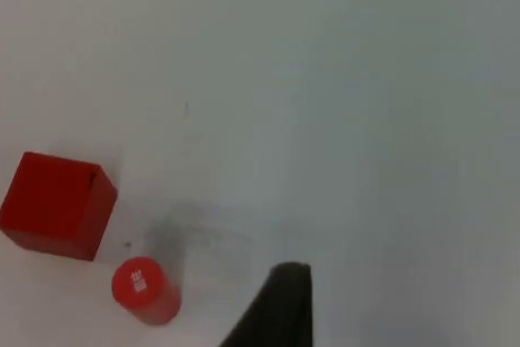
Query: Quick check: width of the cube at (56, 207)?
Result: Looks like 2.5 in.
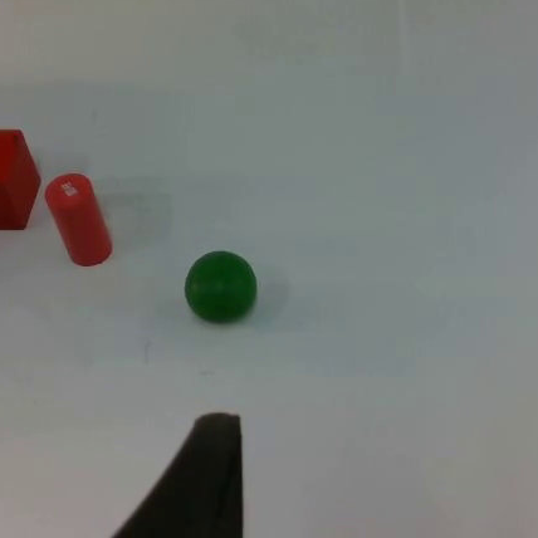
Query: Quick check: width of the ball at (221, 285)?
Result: Looks like 1.7 in.
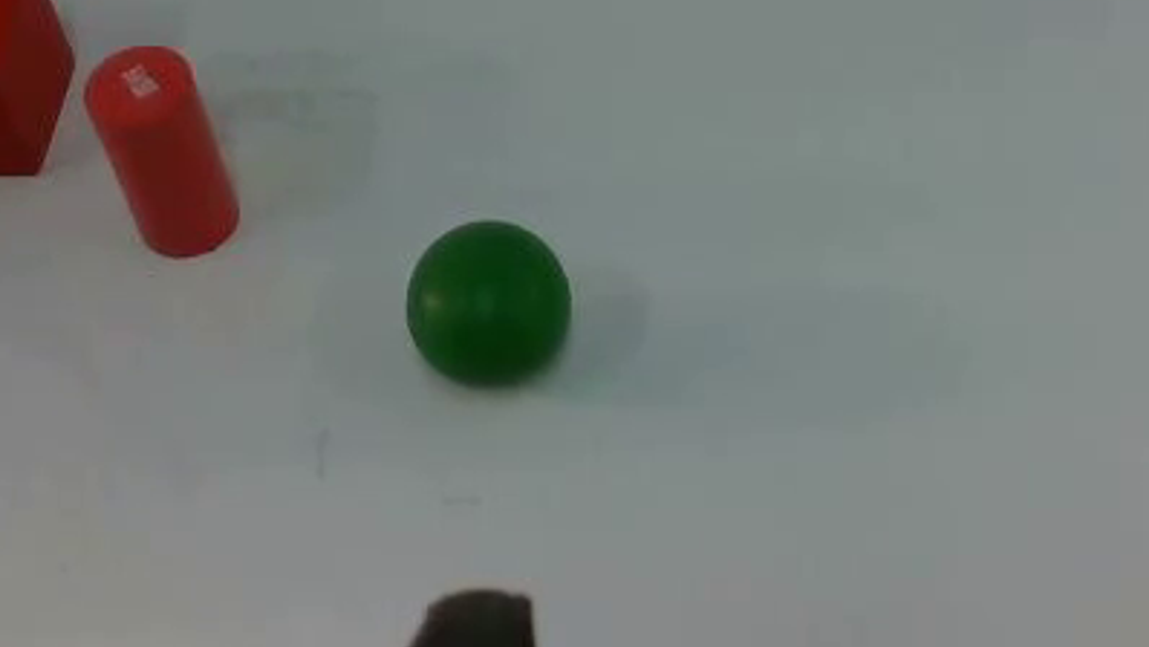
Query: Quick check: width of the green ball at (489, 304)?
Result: Looks like 1.7 in.
